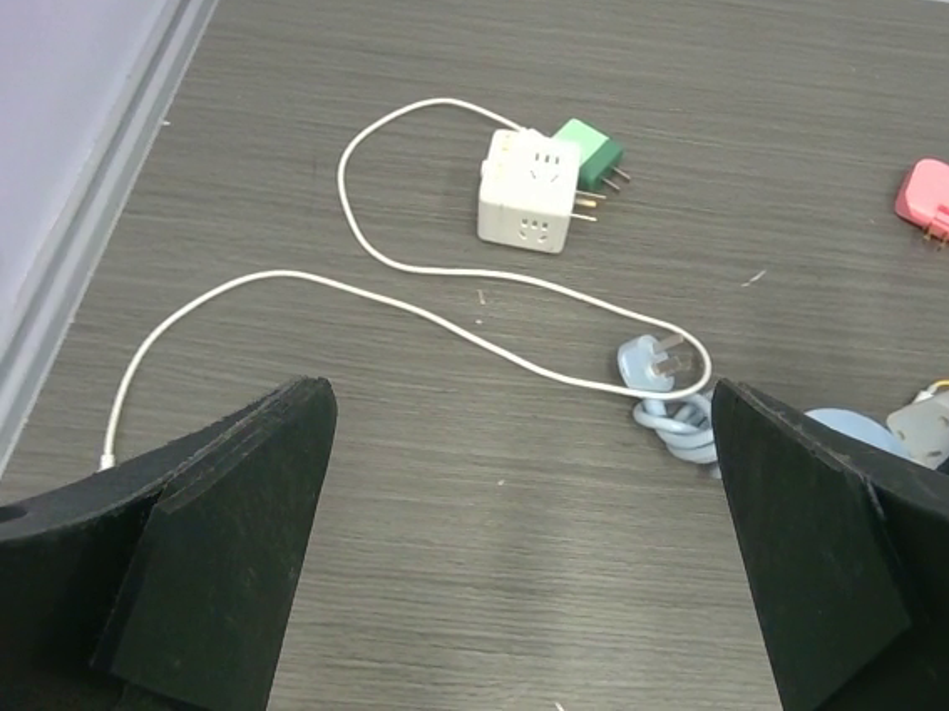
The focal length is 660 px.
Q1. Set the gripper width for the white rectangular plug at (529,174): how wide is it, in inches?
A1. 2.3

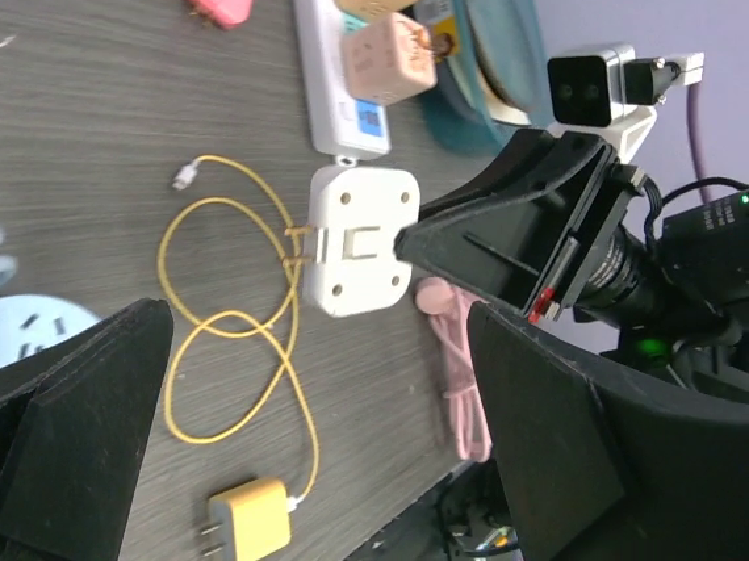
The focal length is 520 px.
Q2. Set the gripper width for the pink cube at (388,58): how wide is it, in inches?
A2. 3.1

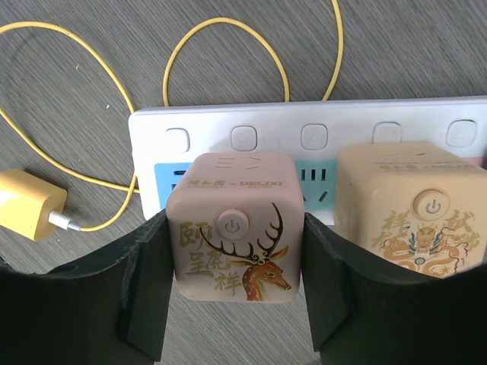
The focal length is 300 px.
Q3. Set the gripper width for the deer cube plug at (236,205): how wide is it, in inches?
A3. 2.2

